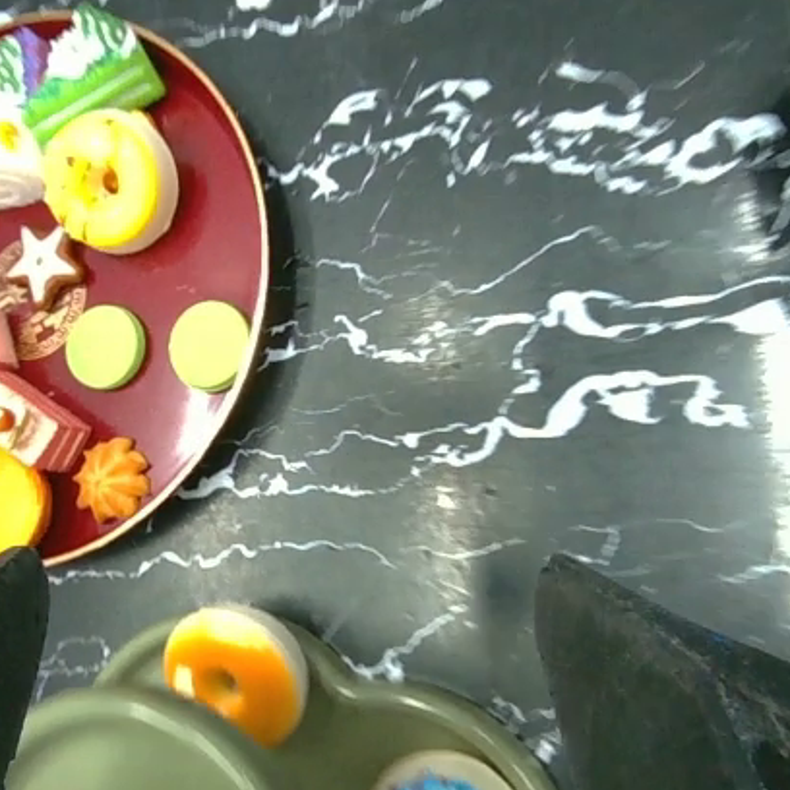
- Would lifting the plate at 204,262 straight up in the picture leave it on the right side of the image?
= no
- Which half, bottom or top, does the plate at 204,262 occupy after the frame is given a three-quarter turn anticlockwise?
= top
